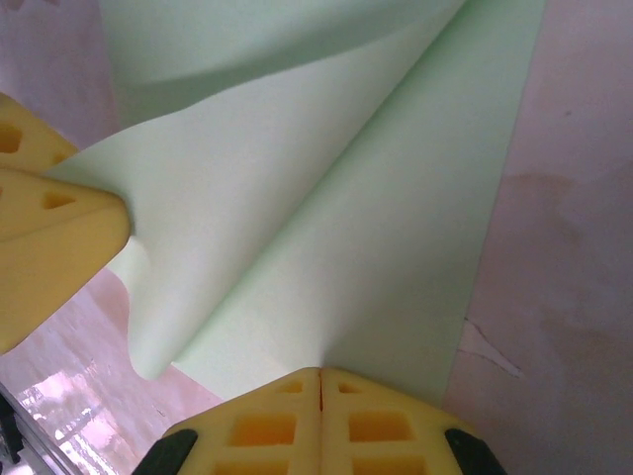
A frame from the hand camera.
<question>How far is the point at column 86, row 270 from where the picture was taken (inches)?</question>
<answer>3.5</answer>
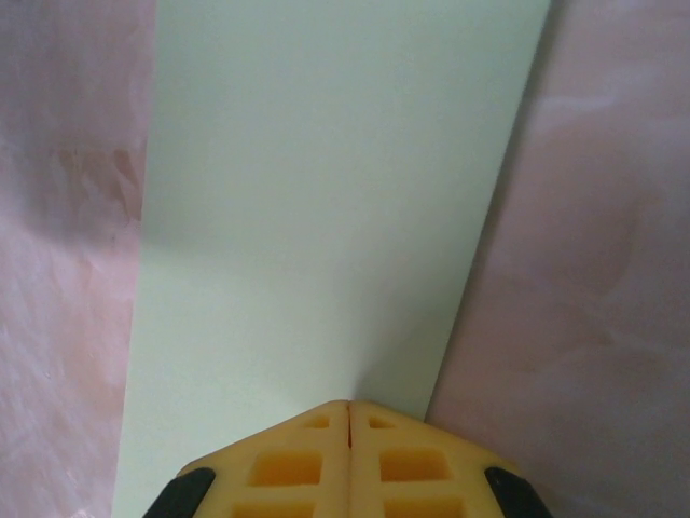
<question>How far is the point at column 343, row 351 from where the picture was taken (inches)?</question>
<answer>3.7</answer>
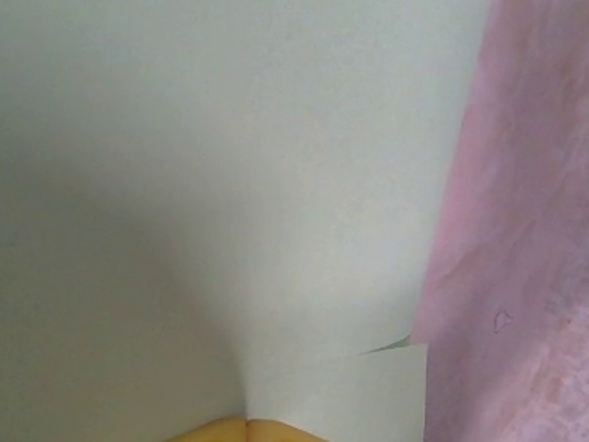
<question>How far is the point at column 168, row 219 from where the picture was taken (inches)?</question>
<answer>2.7</answer>
